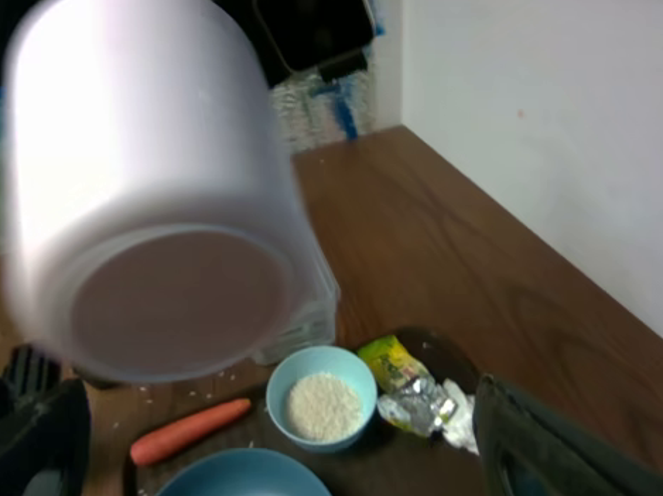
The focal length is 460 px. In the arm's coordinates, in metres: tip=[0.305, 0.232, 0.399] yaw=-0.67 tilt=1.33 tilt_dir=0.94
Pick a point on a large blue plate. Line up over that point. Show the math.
Large blue plate: pixel (243, 476)
Where the gripper would land: below the picture
Error right in the picture ≈ -0.101 m
Error up in the picture ≈ 0.164 m
Picture right, in the arm's axes = (cos(yaw), sin(yaw)) = (cos(-0.67), sin(-0.67)) = (0.784, -0.621)
Picture up, in the arm's axes = (-sin(yaw), cos(yaw)) = (0.621, 0.784)
Move = error right × picture right + error up × picture up = -0.101 × (0.784, -0.621) + 0.164 × (0.621, 0.784) = (0.023, 0.191) m
Goal = tip + move = (0.305, 0.232) + (0.023, 0.191) = (0.328, 0.423) m
Distance to move = √(0.023² + 0.191²) = 0.192 m
Lined up to begin with (within 0.02 m)? 0.192 ≥ 0.02, so no
